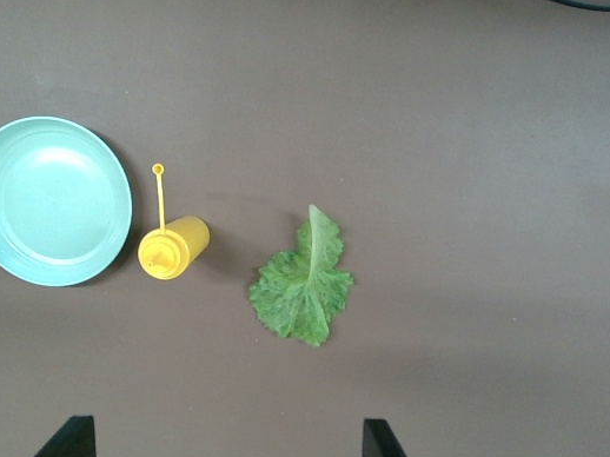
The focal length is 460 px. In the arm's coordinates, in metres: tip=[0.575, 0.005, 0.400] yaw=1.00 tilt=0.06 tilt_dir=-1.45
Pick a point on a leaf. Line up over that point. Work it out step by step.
Leaf: pixel (298, 293)
Where the gripper would land: (265, 262)
Error right in the image ~ 0.040 m
Error up in the image ~ -0.036 m
Image right, in the arm's axes = (cos(yaw), sin(yaw)) = (cos(1.00), sin(1.00)) = (0.540, 0.841)
Image up, in the arm's axes = (-sin(yaw), cos(yaw)) = (-0.841, 0.540)
Move = error right * image right + error up * image up = 0.040 * (0.540, 0.841) + (-0.036) * (-0.841, 0.540) = (0.052, 0.014) m
New position = tip + move = (0.575, 0.005) + (0.052, 0.014) = (0.627, 0.019) m
Distance to move = sqrt(0.052**2 + 0.014**2) = 0.054 m
Lined up before the move (within 0.02 m)? 0.054 >= 0.02, so no
